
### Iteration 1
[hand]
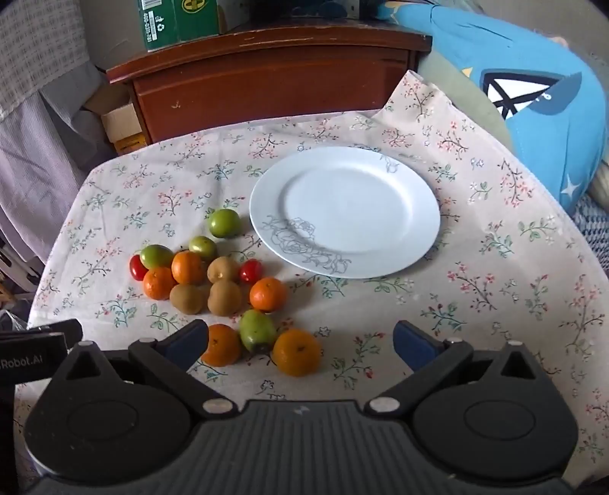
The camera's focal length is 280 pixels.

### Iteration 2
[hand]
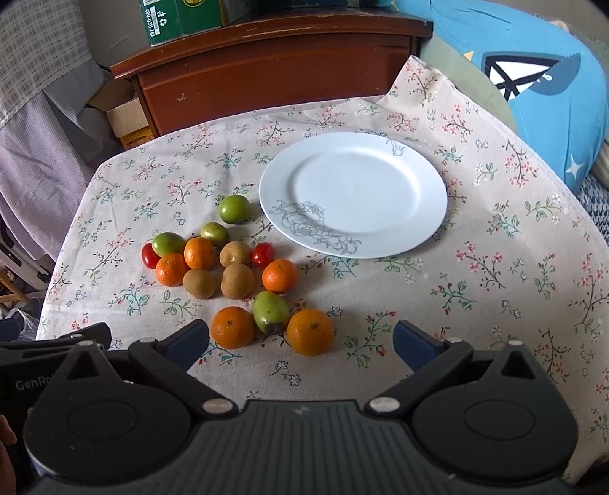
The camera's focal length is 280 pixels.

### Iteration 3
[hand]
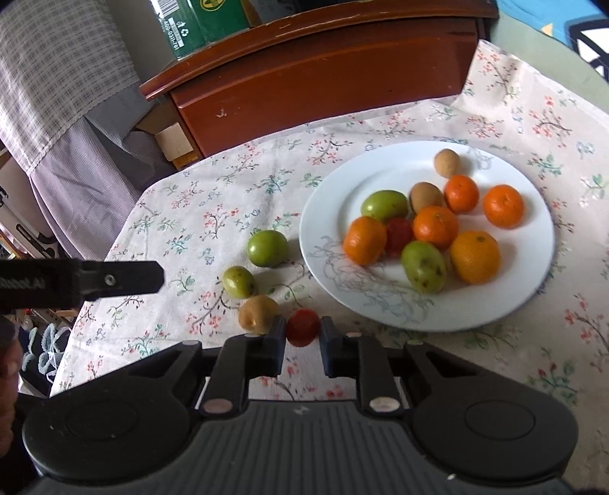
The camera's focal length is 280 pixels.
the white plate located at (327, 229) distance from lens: 8.8 inches
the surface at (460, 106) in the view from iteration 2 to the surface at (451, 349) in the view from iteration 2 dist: 13.5 inches
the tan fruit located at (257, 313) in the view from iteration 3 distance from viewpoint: 7.0 inches
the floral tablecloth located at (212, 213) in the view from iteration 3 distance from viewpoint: 12.5 inches
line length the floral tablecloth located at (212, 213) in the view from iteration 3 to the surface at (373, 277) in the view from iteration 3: 8.3 inches
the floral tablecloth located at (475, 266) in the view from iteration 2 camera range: 9.3 inches
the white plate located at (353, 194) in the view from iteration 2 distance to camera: 11.8 inches
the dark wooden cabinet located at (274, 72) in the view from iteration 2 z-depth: 14.4 inches
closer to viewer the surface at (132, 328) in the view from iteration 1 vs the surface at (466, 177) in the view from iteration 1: The surface at (132, 328) in the view from iteration 1
